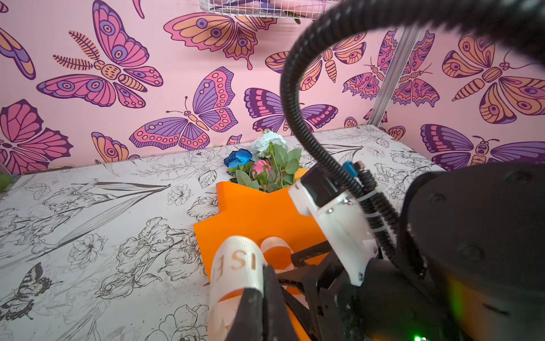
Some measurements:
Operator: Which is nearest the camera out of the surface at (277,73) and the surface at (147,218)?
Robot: The surface at (147,218)
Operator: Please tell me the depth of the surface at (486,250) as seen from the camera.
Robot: 7.2 cm
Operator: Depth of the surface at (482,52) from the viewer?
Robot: 50.7 cm
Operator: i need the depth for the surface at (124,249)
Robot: 34.1 cm
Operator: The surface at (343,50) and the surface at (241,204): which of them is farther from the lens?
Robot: The surface at (343,50)
